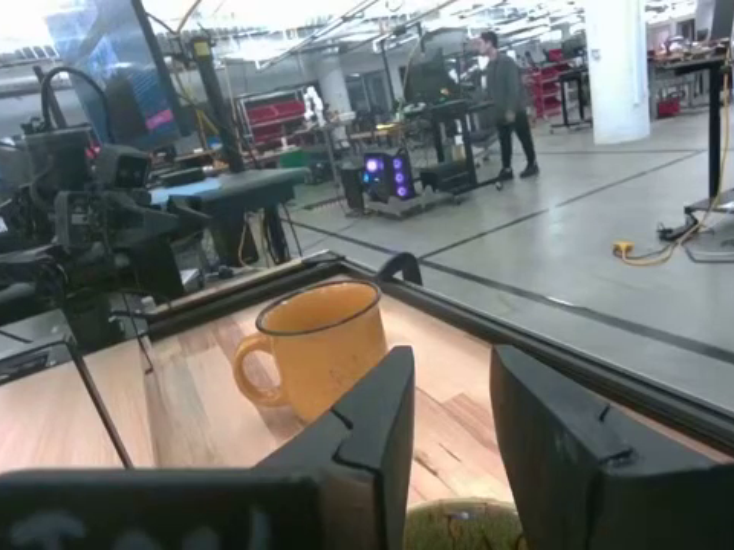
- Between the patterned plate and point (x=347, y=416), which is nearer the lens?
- Not in this picture
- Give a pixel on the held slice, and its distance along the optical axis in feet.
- Not in view
